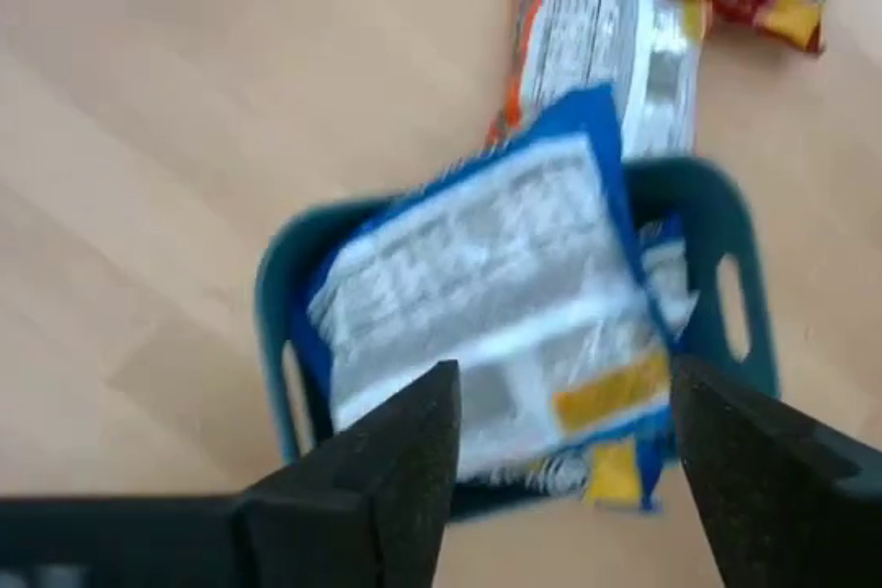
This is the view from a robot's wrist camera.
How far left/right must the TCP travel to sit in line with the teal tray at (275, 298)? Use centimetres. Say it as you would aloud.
Left ten centimetres.
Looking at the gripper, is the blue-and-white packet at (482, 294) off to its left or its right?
Left.
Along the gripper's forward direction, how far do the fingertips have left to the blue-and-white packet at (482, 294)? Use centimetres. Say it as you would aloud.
Seven centimetres.
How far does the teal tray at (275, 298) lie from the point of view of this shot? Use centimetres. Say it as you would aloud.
Nineteen centimetres.
